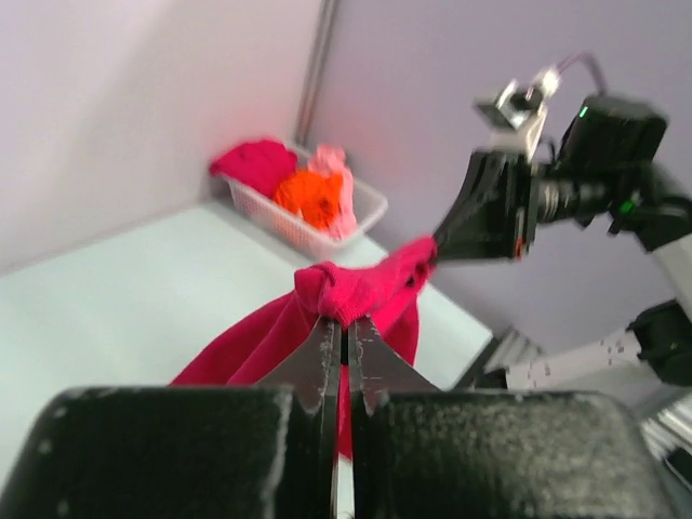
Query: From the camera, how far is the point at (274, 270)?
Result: 92.1cm
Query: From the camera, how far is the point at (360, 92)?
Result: 100.1cm
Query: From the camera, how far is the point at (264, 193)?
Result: 99.4cm
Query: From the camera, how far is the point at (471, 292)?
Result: 103.1cm
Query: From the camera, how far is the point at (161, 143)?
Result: 83.3cm
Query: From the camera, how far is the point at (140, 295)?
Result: 78.0cm
